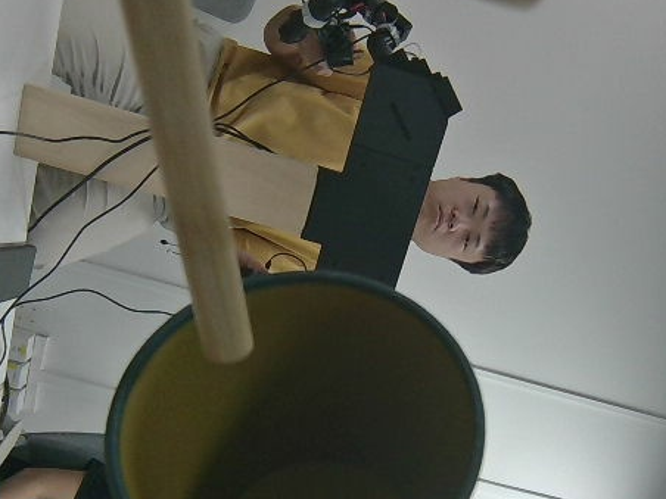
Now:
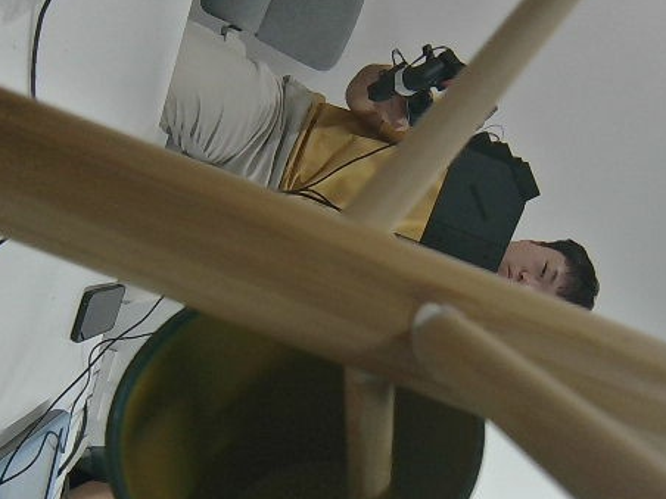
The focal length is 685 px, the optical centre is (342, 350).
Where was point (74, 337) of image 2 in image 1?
out of view
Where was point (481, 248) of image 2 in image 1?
[407, 170]
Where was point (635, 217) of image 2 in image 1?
[563, 154]
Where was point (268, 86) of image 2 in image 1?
hidden
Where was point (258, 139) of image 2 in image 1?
hidden
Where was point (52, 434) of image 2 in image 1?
out of view
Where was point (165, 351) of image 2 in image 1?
on the gripper
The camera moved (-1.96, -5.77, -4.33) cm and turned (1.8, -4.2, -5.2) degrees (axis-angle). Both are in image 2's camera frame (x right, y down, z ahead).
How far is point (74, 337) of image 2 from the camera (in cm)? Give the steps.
Match in image 1: out of view, so can't triangulate
Depth ≈ 99.0 cm
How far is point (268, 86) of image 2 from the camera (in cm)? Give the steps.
Match in image 1: hidden, so can't triangulate
Depth ≈ 132.5 cm
